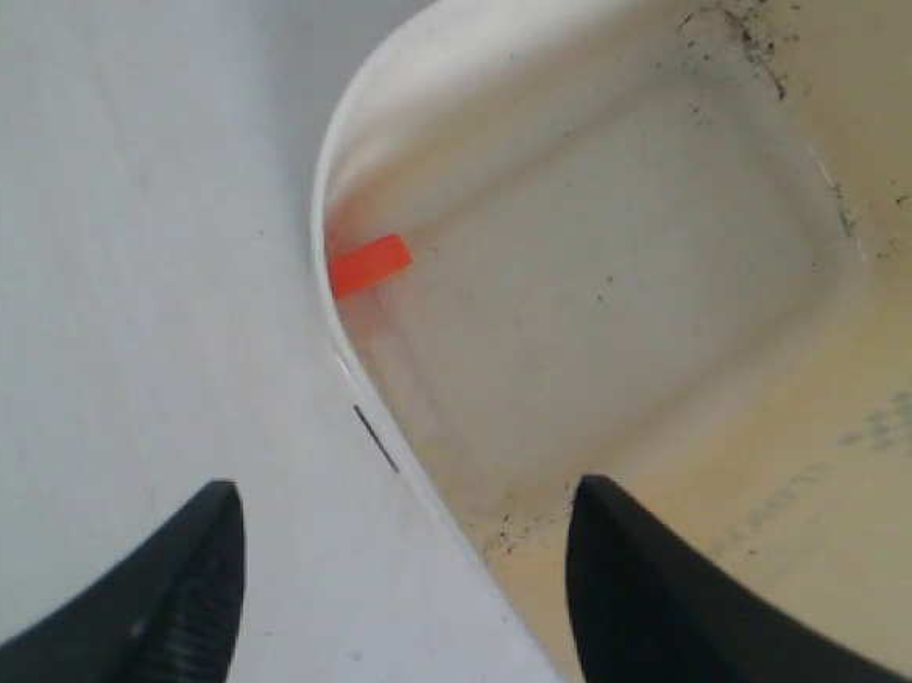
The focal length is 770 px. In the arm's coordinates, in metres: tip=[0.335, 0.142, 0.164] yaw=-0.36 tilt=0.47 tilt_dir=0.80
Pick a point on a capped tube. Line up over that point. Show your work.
Capped tube: at (370, 265)
Where the gripper would land: (309, 444)
Offset right in the image ≈ 0.019 m
Offset up in the image ≈ 0.066 m
Image right, in the arm's axes = (cos(yaw), sin(yaw)) = (cos(-0.36), sin(-0.36)) = (0.936, -0.352)
Image up, in the arm's axes = (-sin(yaw), cos(yaw)) = (0.352, 0.936)
Move = offset right × image right + offset up × image up = 0.019 × (0.936, -0.352) + 0.066 × (0.352, 0.936) = (0.041, 0.055) m
Goal = tip + move = (0.335, 0.142) + (0.041, 0.055) = (0.376, 0.197) m
Length of the move = √(0.041² + 0.055²) = 0.069 m
Lined up before moving (within 0.02 m)? 0.069 ≥ 0.02, so no
